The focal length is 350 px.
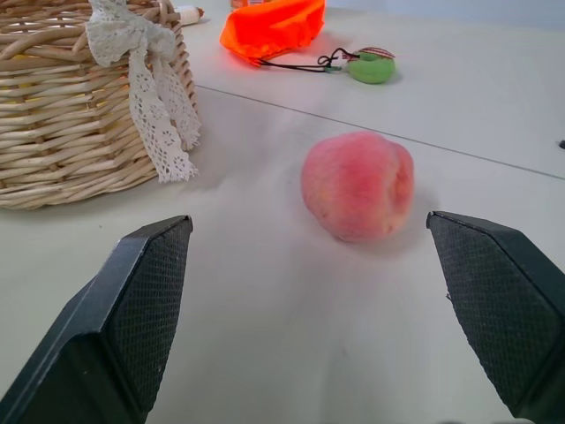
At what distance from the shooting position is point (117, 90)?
201 mm

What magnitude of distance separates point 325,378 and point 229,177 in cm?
15.7

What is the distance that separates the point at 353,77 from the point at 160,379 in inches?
15.31

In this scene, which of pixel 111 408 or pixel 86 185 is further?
pixel 86 185

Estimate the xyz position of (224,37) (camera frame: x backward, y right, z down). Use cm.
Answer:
(-41.7, -6.4, -20.9)

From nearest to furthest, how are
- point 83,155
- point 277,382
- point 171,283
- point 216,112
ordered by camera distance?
1. point 171,283
2. point 277,382
3. point 83,155
4. point 216,112

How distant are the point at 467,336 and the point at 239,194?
0.181m

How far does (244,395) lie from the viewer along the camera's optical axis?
141mm

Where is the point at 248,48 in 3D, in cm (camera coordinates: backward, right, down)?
(-41.0, -3.5, -19.3)

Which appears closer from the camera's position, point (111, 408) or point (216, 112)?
point (111, 408)

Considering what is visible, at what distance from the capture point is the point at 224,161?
274mm

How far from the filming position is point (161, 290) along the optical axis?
0.077 metres

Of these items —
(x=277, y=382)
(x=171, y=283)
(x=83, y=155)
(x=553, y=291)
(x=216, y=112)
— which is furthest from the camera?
(x=216, y=112)

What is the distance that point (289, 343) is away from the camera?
0.161m

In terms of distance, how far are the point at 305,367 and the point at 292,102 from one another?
268mm

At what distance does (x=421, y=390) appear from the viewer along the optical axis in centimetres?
14.1

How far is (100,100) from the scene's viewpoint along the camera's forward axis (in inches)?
7.75

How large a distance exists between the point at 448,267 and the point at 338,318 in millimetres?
87

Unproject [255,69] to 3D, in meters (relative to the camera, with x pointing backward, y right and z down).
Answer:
(-0.415, -0.027, -0.170)

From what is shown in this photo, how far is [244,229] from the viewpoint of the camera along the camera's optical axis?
0.217 metres

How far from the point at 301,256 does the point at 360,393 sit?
7.8 cm

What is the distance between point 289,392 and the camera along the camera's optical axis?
0.144 meters

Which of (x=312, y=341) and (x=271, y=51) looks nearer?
(x=312, y=341)
